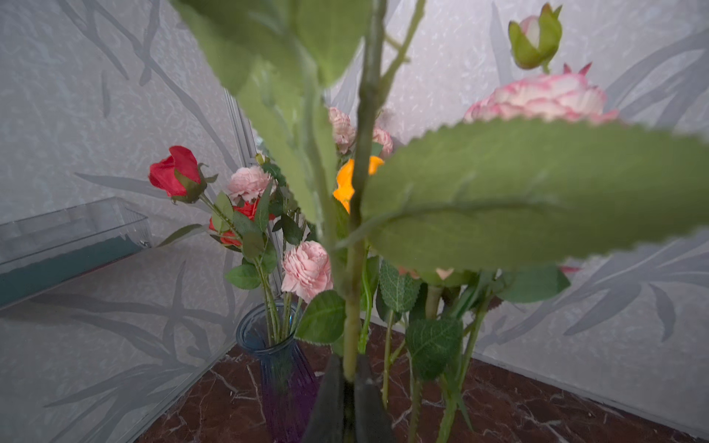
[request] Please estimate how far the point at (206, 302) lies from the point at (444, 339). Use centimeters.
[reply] 69 cm.
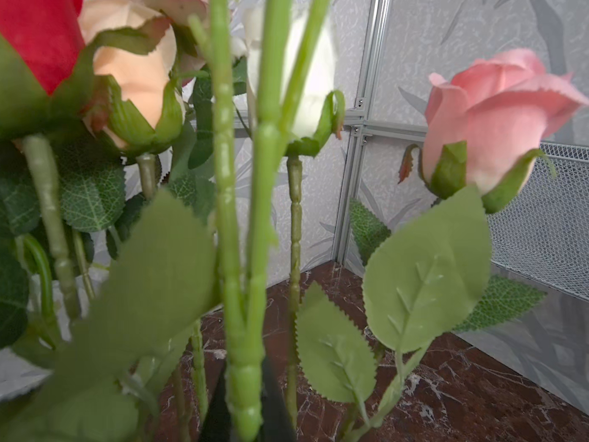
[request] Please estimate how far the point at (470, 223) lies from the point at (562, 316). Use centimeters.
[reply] 63 cm.
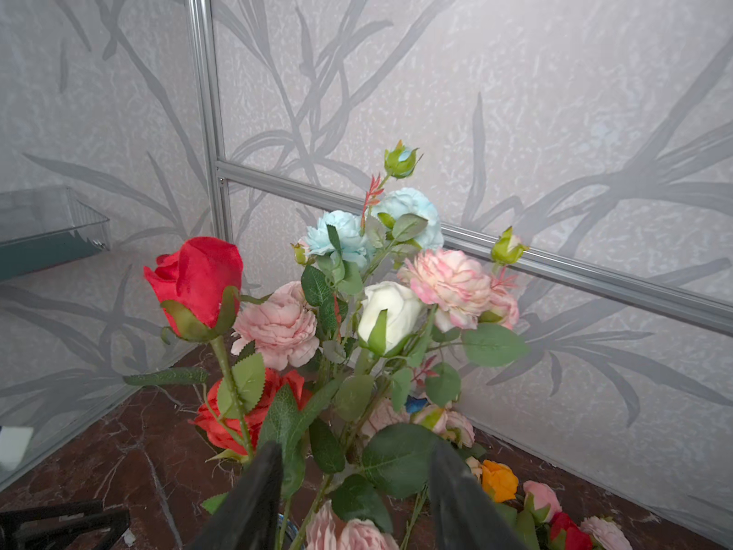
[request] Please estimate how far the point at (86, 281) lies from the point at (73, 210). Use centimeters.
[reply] 14 cm.
